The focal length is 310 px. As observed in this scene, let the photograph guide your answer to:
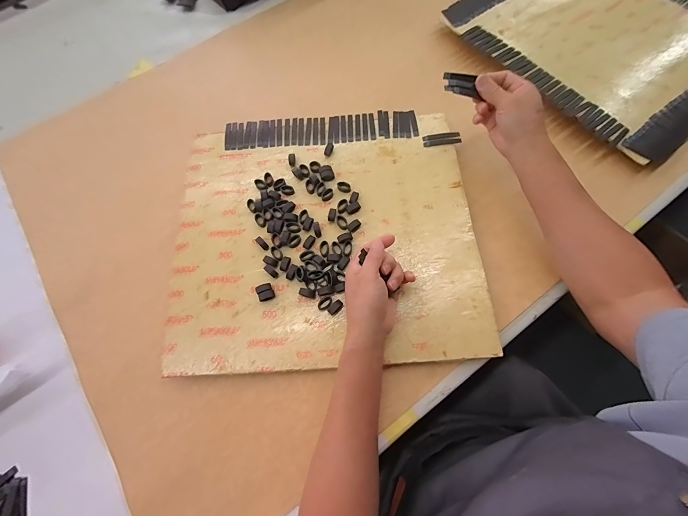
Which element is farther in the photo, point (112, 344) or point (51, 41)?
point (51, 41)

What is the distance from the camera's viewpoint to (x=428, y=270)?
1.405ft

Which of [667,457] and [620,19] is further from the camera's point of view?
[620,19]

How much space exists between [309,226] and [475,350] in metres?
0.277

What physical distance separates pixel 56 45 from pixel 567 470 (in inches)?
42.49

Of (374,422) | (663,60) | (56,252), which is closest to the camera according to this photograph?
(374,422)

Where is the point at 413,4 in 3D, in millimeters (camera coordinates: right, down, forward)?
(138, -503, 614)

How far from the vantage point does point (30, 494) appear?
0.373 meters

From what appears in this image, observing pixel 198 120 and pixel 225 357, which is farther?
pixel 198 120

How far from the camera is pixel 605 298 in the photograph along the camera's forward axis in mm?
363

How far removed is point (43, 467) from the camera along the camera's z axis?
15.36 inches

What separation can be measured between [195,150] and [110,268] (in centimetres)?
23.1

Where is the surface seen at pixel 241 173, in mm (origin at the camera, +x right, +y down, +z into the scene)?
(-167, -139, 505)

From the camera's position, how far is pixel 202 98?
58.2 centimetres

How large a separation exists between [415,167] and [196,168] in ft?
1.171

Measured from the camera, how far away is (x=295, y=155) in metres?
0.511

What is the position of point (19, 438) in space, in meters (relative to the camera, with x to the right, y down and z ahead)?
(-0.418, 0.232, 0.398)

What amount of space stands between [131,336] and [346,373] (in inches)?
12.19

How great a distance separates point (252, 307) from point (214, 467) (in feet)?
0.647

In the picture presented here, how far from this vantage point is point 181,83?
0.597 meters

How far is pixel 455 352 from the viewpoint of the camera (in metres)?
0.387

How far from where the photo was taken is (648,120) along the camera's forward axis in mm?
495

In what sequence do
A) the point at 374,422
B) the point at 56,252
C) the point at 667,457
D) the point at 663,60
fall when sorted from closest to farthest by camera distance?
1. the point at 667,457
2. the point at 374,422
3. the point at 56,252
4. the point at 663,60
